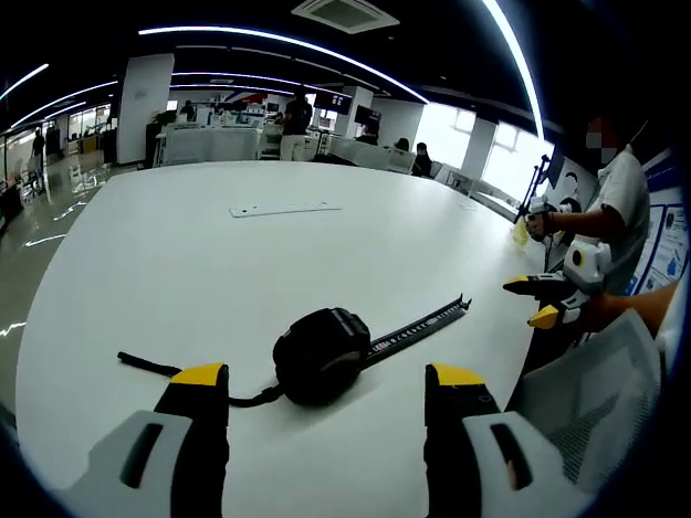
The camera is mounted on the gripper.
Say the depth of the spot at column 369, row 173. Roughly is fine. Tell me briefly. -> 125 cm, roughly.
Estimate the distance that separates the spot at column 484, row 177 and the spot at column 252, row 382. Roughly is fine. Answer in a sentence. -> I get 606 cm.
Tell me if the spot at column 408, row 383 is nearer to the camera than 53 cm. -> Yes.
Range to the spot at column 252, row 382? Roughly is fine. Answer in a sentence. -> The spot at column 252, row 382 sits about 19 cm away.
